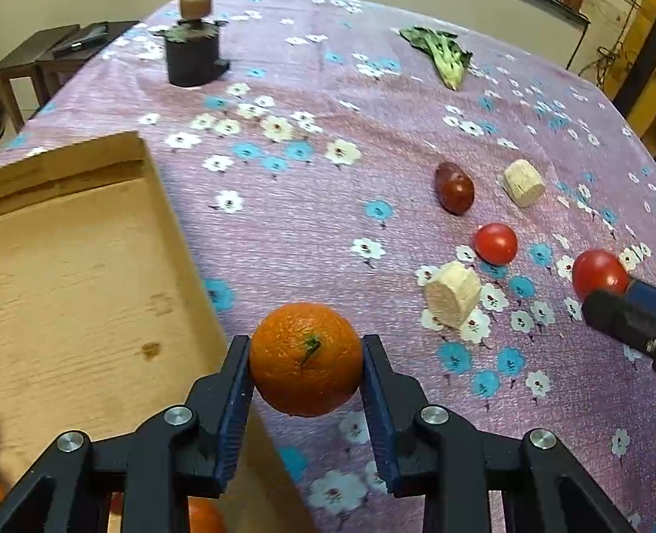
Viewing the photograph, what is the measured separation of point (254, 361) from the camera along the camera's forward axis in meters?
0.105

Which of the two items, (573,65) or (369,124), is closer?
(369,124)

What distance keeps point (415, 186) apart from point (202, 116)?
0.629ft

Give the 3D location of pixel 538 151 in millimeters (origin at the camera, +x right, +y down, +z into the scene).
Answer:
(241, -127, 356)

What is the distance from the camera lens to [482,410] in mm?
189

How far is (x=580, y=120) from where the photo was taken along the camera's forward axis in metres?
0.464

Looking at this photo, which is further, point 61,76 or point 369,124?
point 61,76

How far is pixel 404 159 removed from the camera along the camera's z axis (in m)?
0.297

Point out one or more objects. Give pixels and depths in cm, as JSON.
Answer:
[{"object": "shallow wooden tray", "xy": [42, 241], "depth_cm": 18.5}]

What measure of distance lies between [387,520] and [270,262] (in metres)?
0.161

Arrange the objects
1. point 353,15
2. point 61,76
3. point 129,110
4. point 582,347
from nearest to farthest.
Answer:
point 582,347 < point 129,110 < point 353,15 < point 61,76

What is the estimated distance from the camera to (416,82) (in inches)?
15.23

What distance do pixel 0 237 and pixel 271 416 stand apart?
0.214 m

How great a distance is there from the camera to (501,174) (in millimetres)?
307

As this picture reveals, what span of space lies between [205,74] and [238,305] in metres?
0.249

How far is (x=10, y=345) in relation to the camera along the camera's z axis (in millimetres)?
145

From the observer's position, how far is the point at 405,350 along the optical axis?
0.204 meters

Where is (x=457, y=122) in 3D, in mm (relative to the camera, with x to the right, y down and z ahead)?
(139, -150, 353)
